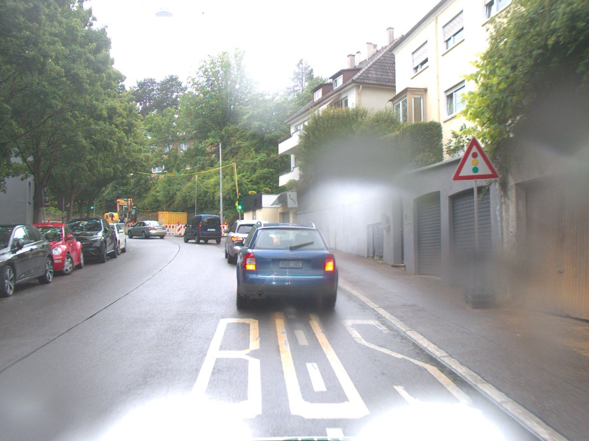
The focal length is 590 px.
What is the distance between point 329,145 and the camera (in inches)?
1190

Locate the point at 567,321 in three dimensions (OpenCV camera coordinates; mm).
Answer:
(3882, 1368, 8417)

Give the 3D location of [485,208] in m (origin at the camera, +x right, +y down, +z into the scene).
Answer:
(3.89, -0.22, 12.10)

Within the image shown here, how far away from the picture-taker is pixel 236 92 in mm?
70786

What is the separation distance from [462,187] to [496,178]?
7.97 ft

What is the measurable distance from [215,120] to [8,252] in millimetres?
57083

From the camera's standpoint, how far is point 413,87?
31442 millimetres

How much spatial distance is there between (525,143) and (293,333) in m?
5.09

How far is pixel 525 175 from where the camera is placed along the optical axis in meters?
10.0

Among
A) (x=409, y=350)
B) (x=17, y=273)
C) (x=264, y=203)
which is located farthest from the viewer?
(x=264, y=203)

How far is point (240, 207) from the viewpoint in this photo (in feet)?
161

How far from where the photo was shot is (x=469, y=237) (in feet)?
42.3

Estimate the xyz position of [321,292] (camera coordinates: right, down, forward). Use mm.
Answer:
(423, 1100, 9481)

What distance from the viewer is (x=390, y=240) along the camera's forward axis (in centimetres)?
1871

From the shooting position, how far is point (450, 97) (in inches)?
1098

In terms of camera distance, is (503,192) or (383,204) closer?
(503,192)

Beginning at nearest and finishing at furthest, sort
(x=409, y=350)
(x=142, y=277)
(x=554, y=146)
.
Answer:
1. (x=409, y=350)
2. (x=554, y=146)
3. (x=142, y=277)

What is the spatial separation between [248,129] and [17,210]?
3433cm

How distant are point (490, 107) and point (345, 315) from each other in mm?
3844

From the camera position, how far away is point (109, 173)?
3517 centimetres

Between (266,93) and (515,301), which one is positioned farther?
(266,93)

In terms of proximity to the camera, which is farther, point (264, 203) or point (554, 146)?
point (264, 203)

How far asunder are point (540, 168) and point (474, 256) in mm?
3855
